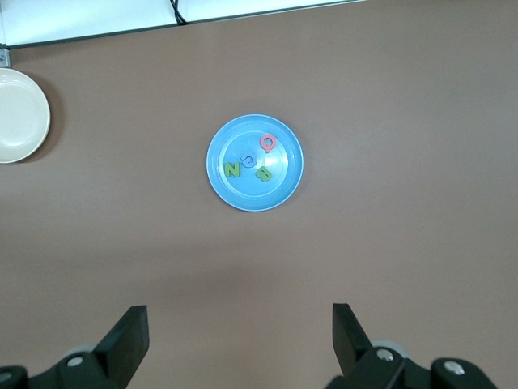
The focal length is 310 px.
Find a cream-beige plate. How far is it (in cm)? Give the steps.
Location: (24, 104)
Opposite edges: (25, 74), (25, 157)
Size in pixels = 157 - 74 = 83 px
Physical size ≈ 17.7 cm
Depth = focal length × physical size / size in pixels = 310 × 17.7 / 83 = 66.1 cm
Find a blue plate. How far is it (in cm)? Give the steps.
Location: (254, 156)
Opposite edges: (206, 162), (303, 162)
Size in pixels = 303 - 206 = 97 px
Physical size ≈ 19.7 cm
Depth = focal length × physical size / size in pixels = 310 × 19.7 / 97 = 63.0 cm
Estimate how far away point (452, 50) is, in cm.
64.3
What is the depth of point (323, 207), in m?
0.66
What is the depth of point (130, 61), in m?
0.67
